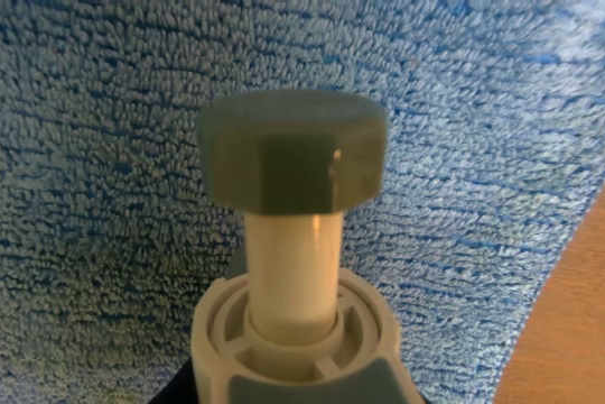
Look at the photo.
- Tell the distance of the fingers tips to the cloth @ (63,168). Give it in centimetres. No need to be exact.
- Around 7cm to the cloth @ (63,168).
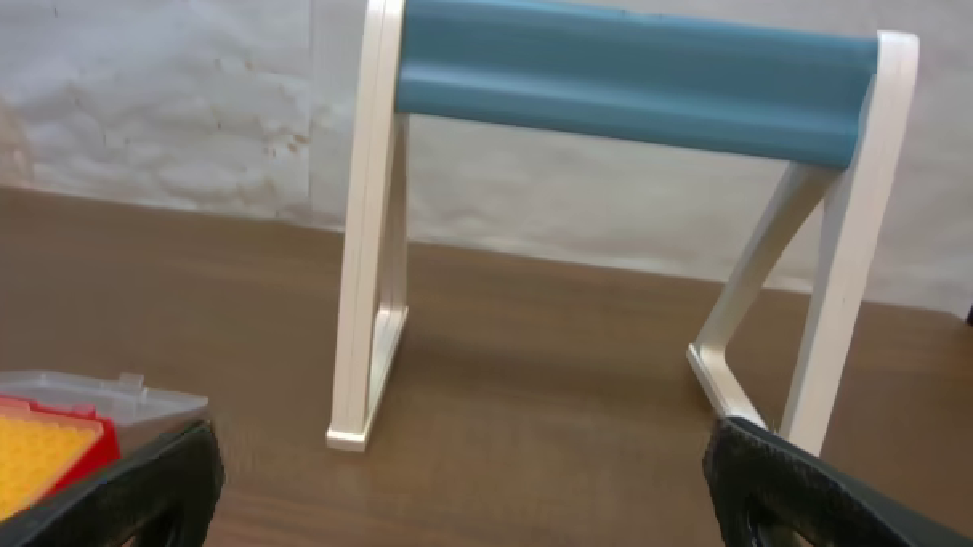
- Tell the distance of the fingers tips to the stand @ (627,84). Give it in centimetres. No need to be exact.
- Around 25cm to the stand @ (627,84).
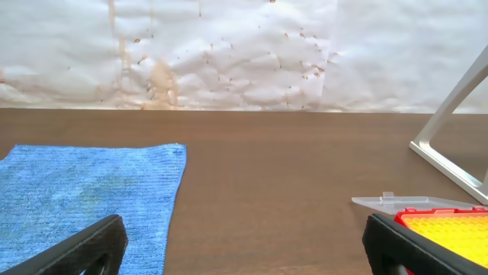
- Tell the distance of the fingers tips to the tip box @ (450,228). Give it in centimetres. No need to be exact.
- Around 28cm to the tip box @ (450,228).
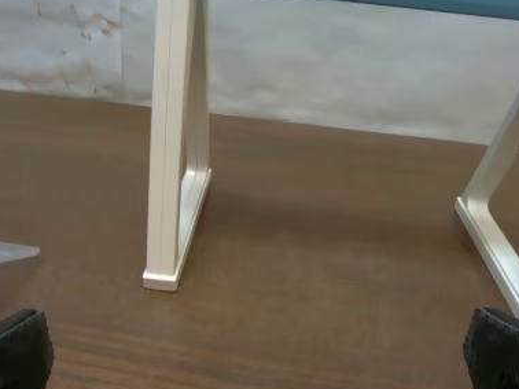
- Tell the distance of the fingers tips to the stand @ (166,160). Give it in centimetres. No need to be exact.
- Around 22cm to the stand @ (166,160).
